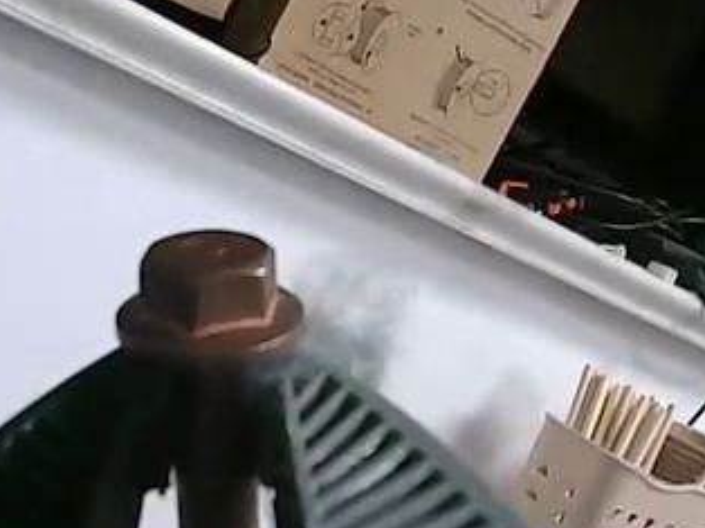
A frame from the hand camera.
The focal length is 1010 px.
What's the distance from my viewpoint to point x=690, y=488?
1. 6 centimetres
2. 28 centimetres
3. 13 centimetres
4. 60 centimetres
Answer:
4
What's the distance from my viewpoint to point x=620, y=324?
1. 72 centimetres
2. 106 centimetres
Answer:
1
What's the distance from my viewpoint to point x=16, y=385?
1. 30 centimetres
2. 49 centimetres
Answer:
2
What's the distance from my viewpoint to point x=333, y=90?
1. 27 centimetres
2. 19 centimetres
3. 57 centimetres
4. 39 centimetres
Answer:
3
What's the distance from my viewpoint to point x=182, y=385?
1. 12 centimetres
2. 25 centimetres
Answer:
1
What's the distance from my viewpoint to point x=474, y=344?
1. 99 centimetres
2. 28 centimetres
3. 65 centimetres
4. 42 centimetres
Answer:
3
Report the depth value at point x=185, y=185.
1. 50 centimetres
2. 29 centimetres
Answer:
1
